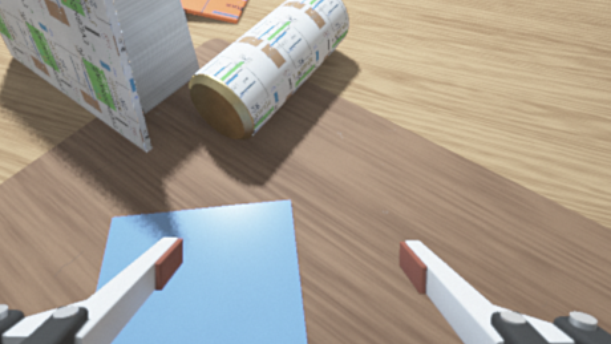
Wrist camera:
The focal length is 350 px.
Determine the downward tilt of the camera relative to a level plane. roughly 57 degrees
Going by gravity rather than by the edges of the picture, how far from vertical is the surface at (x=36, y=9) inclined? roughly 10 degrees
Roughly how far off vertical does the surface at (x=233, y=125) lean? roughly 0 degrees
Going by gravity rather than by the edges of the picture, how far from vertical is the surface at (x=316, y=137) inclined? roughly 90 degrees
